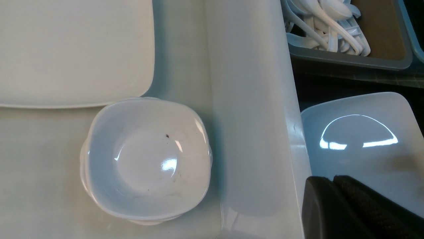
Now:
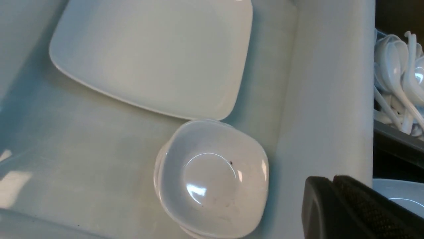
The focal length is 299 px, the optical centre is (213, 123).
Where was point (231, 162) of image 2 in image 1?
[167, 135]
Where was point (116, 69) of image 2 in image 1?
[2, 74]
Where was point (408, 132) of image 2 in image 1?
[336, 50]
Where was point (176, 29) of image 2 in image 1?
[61, 8]
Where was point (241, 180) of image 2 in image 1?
[181, 149]
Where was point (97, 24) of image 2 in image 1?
out of view
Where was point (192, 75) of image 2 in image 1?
[97, 54]
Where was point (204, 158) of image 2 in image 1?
[136, 140]
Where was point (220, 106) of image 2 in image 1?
[137, 80]
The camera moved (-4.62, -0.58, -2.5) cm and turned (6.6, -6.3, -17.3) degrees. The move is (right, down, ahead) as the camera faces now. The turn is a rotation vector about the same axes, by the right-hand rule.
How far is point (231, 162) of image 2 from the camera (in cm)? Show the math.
Same point in image 1: (167, 135)
Lens distortion: small
With the camera's turn undone = (167, 135) rotated by (-6.6, 6.3, 17.3) degrees = (193, 160)
Shift in x = 193 - 231 = -38 px
Pixels from centre = 193 - 213 = -20 px
Depth = (focal length * move right - pixels from centre * move ahead) / shift = (299 * (-4.62) - (-20) * (-2.5)) / (-38) = (-1381.38 - 50) / (-38) = -1431.38 / (-38) = 37.7 cm
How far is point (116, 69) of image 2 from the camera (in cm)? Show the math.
Same point in image 1: (2, 74)
Lens distortion: small
With the camera's turn undone = (2, 74) rotated by (-6.6, 6.3, 17.3) degrees = (68, 60)
Shift in x = 68 - 116 = -48 px
Pixels from centre = 68 - 213 = -145 px
Depth = (focal length * move right - pixels from centre * move ahead) / shift = (299 * (-4.62) - (-145) * (-2.5)) / (-48) = (-1381.38 - 362.5) / (-48) = -1743.88 / (-48) = 36.3 cm
